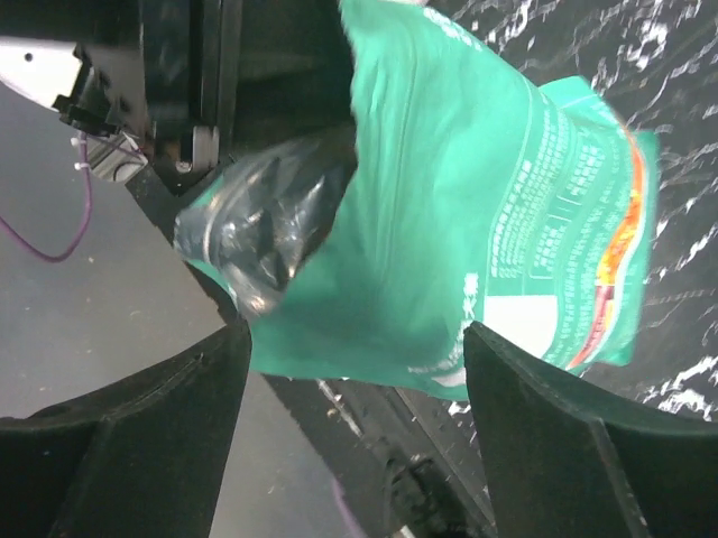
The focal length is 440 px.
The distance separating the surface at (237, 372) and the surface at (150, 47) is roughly 0.09 m.
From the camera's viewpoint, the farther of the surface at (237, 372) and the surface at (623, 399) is the surface at (237, 372).
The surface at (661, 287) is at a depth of 0.44 m.
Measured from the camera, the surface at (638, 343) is 0.44 m away.
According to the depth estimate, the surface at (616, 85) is 0.43 m from the camera.
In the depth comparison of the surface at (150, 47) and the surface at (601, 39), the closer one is the surface at (150, 47).
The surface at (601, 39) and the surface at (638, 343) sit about 0.31 m from each other.
